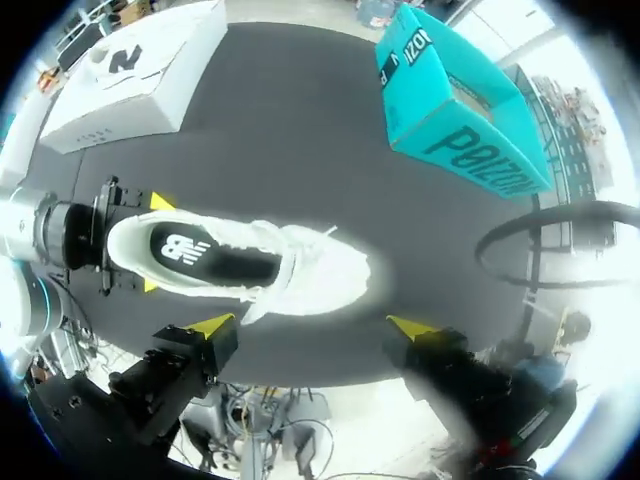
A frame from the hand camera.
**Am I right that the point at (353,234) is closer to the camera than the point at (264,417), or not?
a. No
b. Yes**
b. Yes

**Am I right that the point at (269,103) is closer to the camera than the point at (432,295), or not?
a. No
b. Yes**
b. Yes

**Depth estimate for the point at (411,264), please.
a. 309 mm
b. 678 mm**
a. 309 mm

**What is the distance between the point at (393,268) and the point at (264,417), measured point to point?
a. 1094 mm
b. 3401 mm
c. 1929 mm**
a. 1094 mm

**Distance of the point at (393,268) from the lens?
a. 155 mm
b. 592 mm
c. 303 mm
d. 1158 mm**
c. 303 mm

